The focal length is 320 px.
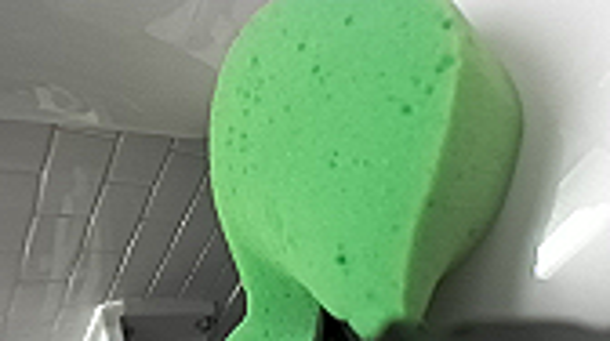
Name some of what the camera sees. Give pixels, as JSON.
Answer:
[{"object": "sponge", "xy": [364, 165]}]

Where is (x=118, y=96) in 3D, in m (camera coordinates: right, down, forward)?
(-0.157, -0.068, 0.278)

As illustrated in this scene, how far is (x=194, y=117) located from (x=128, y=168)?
266mm

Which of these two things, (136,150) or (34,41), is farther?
(136,150)

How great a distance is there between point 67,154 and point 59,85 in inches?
10.22

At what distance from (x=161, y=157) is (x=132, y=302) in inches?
15.42

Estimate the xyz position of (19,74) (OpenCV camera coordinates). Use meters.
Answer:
(-0.211, -0.076, 0.240)

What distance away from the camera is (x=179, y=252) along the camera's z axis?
2.296ft

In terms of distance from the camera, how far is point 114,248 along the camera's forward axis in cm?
61.1

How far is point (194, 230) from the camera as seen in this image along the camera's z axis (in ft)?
2.230

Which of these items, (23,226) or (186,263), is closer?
(23,226)

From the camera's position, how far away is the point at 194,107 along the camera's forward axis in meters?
0.315

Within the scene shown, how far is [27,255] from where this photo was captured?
1.750 ft

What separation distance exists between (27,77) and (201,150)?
0.328 m

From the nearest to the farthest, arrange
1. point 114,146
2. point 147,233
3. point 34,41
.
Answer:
point 34,41 < point 114,146 < point 147,233

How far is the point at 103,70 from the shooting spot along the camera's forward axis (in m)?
0.258

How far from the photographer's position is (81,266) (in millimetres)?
599

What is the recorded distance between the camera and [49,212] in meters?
0.506
